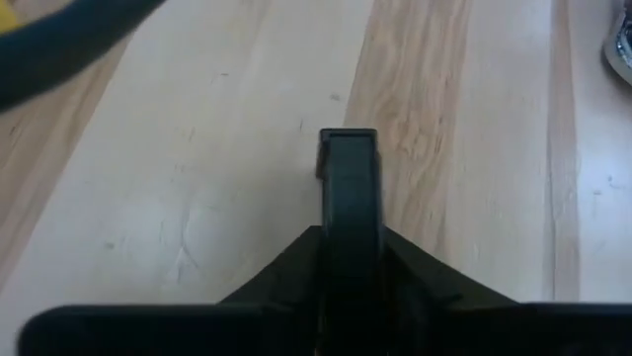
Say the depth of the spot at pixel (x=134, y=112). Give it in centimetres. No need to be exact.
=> 11 cm
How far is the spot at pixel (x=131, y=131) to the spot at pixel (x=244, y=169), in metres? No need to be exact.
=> 0.04 m
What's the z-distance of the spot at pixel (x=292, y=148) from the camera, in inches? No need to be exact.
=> 5 in
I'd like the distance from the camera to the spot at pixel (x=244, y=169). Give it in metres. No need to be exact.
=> 0.11 m
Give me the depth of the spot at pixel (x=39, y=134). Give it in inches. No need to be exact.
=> 4 in
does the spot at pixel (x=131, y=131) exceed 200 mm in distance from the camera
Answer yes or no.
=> no
